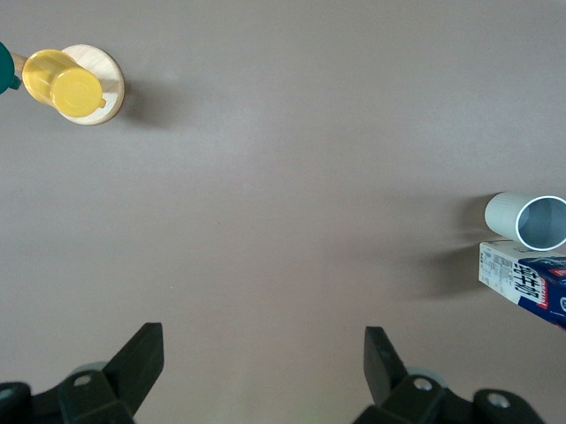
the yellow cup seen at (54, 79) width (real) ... 7 cm
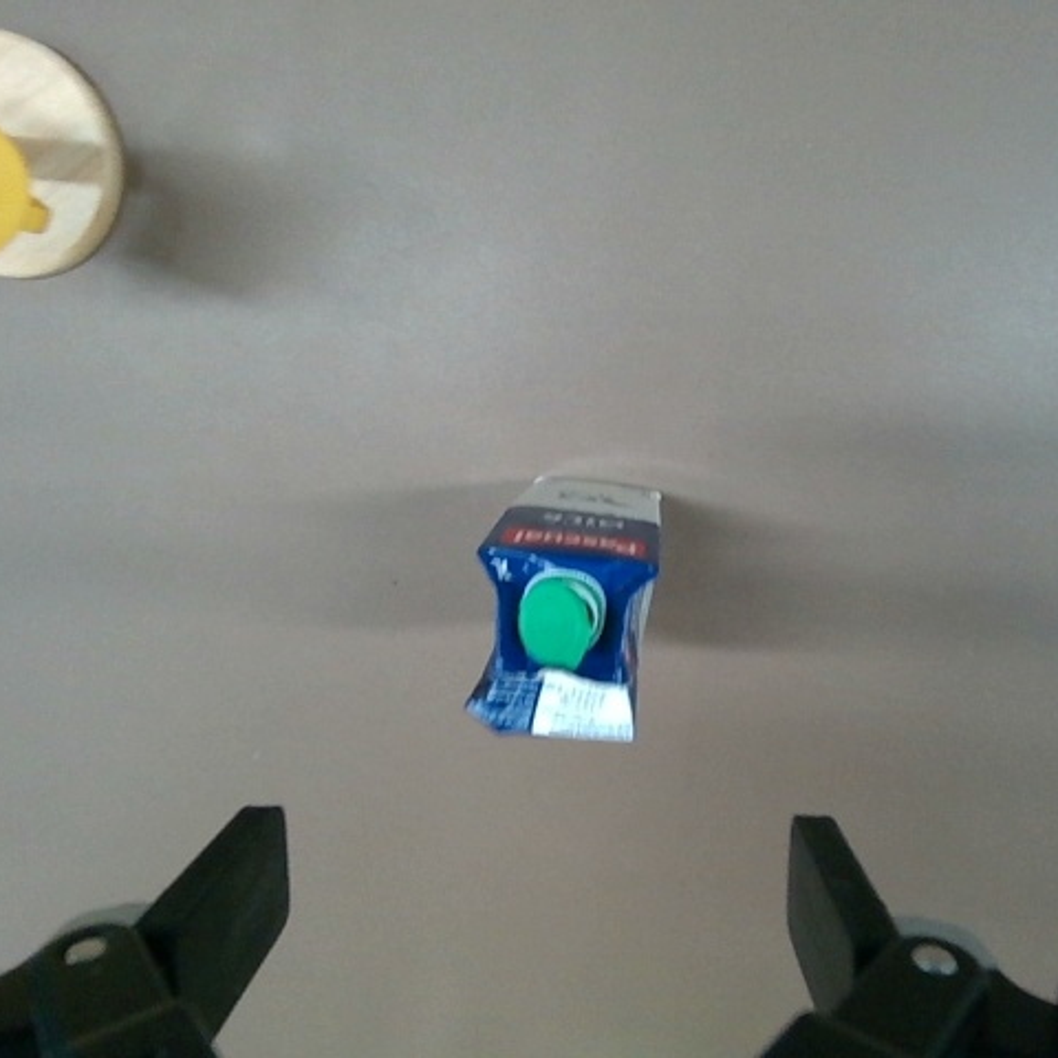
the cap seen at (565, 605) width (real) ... 3 cm
